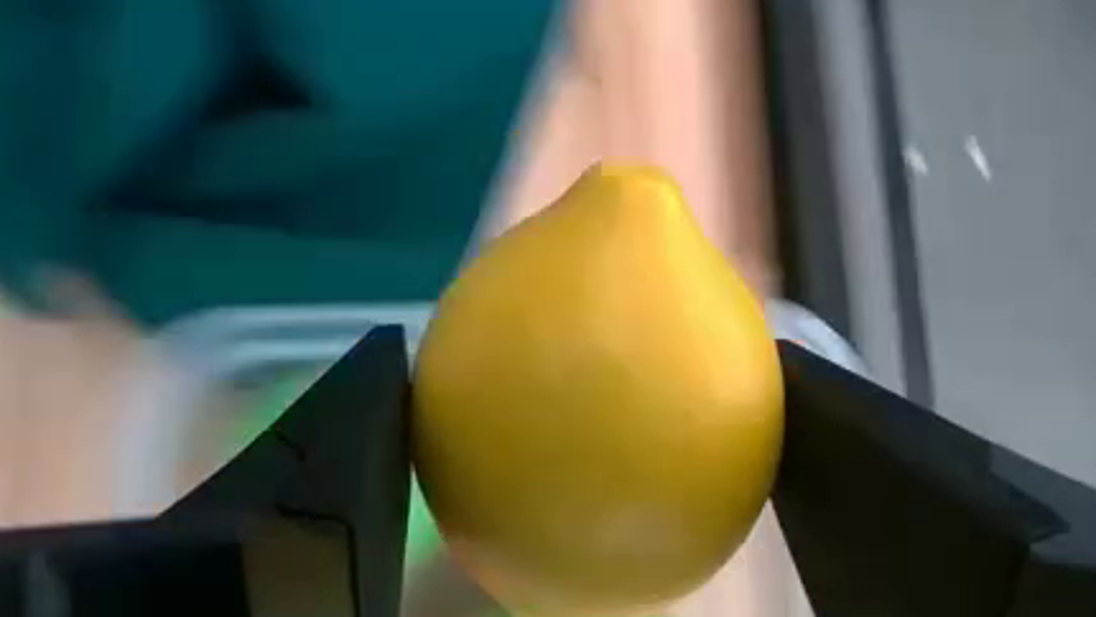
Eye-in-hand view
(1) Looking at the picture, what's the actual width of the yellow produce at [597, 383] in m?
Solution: Around 0.044 m
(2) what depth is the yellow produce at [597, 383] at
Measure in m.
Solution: Around 0.084 m
